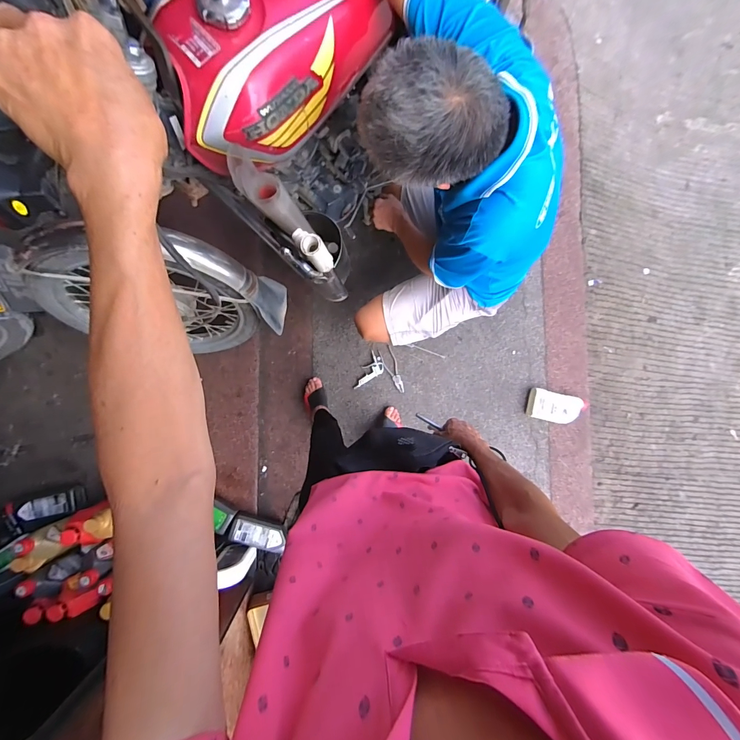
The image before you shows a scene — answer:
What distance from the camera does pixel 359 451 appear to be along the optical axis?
0.520 m

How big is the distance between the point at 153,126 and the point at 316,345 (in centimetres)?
113.0

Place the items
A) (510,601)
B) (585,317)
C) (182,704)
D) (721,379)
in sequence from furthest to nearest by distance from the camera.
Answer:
1. (721,379)
2. (585,317)
3. (510,601)
4. (182,704)

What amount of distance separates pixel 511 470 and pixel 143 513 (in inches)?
17.04

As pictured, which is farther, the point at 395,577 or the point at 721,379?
the point at 721,379

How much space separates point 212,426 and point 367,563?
1.077 meters

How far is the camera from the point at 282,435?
4.283 ft

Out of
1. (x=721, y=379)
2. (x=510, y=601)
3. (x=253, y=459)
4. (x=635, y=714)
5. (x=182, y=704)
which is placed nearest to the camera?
(x=635, y=714)

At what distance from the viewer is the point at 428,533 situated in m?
0.344

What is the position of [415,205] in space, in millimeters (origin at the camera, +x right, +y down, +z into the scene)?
(160, -577, 1175)

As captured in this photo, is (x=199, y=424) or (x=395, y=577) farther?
(x=395, y=577)

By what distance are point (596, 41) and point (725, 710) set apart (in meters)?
2.392

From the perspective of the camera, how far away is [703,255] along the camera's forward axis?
1.653 metres

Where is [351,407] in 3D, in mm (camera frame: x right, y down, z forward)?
(-72, 151, 1338)

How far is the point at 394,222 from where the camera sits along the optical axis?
1040 millimetres

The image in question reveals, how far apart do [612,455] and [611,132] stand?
151.9cm

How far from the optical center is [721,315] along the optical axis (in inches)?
65.77

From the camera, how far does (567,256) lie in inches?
57.15

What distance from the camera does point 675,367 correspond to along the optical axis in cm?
162.0

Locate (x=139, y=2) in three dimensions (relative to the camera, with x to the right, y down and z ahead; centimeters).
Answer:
(-29.0, -46.2, 42.0)

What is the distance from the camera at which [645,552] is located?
0.808 feet

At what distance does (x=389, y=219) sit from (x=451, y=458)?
813 millimetres

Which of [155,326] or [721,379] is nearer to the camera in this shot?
[155,326]
